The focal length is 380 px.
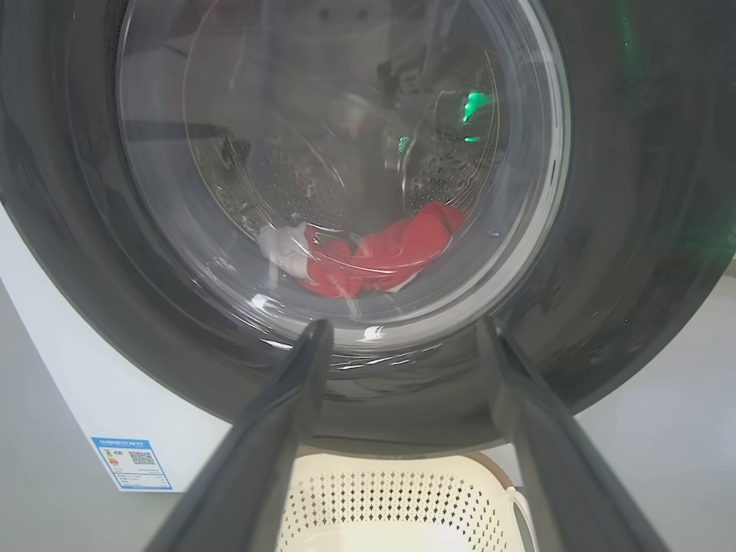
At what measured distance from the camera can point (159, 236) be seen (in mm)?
334

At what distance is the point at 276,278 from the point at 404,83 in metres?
0.22

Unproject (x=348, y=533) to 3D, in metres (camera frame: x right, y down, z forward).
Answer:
(-0.027, 0.347, 0.485)

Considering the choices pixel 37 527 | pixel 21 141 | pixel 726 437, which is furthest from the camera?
pixel 726 437

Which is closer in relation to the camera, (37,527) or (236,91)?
(236,91)

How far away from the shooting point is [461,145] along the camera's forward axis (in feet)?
1.08

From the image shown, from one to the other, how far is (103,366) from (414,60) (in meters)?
0.42

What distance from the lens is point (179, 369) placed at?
0.35 m

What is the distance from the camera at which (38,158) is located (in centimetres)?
27.4

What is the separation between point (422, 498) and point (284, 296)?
13.03 inches

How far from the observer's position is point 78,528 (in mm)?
501

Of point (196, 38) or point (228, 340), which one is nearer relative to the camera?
point (196, 38)

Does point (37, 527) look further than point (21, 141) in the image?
Yes

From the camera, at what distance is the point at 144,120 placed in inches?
11.87

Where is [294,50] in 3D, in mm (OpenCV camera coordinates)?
(-57, -177, 304)

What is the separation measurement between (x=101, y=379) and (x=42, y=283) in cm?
11.9

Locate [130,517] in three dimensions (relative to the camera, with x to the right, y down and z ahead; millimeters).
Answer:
(-327, 333, 516)

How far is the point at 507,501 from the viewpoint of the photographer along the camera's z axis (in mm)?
388

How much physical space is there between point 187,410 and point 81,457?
12.77 inches

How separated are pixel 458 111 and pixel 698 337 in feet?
3.41

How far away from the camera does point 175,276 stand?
0.34 metres

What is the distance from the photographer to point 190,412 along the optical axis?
43.1 cm

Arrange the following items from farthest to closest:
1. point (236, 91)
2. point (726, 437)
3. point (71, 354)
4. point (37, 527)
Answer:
point (726, 437), point (37, 527), point (71, 354), point (236, 91)
